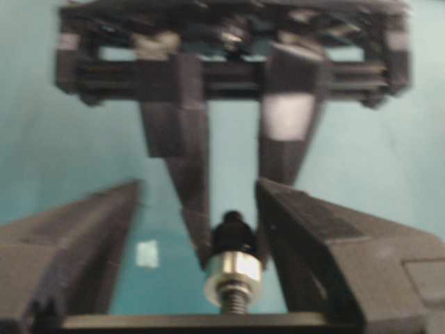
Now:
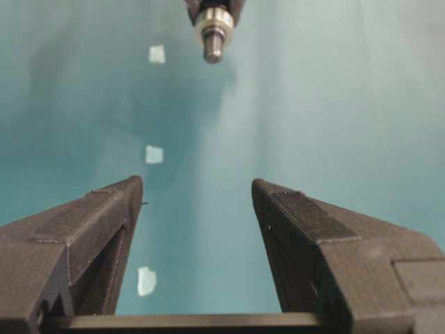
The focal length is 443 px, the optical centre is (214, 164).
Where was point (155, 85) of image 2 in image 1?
[140, 294]
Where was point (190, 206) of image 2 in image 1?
out of view
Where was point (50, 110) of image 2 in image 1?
out of view
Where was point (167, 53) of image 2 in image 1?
[158, 244]
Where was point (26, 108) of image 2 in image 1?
out of view
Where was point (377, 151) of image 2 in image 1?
out of view
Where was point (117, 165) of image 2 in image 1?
out of view
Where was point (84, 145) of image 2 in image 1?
out of view
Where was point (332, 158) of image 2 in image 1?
out of view
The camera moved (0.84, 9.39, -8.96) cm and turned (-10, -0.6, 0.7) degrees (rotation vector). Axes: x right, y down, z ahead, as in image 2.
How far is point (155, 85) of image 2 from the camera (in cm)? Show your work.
In image 1: (140, 294)
Lens distortion: small
Without the rotation = (140, 294) rotated by (10, 0.6, -0.7) degrees = (148, 214)
Shift in y = 214 - 85 = 129 px
Pixels from centre = 214 - 164 = 50 px
Depth = (focal length * move down - pixels from centre * move ahead) / shift = (443 * 9.39 - 50 * (-8.96)) / 129 = (4159.77 - (-448)) / 129 = 4607.77 / 129 = 35.7 cm
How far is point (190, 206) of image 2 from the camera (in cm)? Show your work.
In image 1: out of view, so can't triangulate
Depth by eye ≈ 31.8 cm
